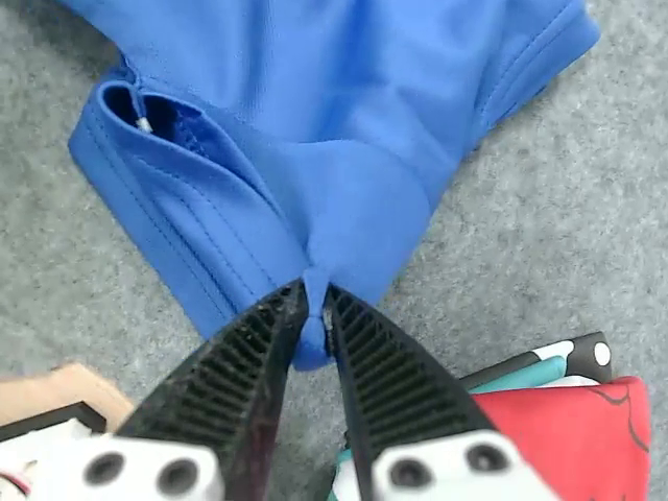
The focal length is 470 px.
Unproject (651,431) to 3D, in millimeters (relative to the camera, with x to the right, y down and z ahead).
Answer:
(191, 111, 278)

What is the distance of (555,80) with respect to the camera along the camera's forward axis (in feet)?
0.779

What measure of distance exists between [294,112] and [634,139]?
7.28 inches

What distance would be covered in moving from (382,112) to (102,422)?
17.2cm

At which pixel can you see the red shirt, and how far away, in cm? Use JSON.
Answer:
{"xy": [583, 444], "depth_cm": 19.0}

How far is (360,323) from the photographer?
0.389 feet

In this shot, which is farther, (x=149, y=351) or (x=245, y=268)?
(x=149, y=351)

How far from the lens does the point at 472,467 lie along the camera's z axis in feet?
0.248

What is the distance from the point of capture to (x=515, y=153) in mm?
235

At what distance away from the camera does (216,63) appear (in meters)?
0.188

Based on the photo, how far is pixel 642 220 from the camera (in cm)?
26.0

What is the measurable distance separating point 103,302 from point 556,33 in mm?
220

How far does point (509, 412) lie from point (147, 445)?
144 millimetres

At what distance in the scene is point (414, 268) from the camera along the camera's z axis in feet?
0.746

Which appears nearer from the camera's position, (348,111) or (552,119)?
(348,111)

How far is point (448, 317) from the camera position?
235 millimetres

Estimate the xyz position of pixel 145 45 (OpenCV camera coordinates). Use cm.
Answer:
(-6.8, -7.4, 17.8)

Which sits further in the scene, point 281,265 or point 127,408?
point 127,408
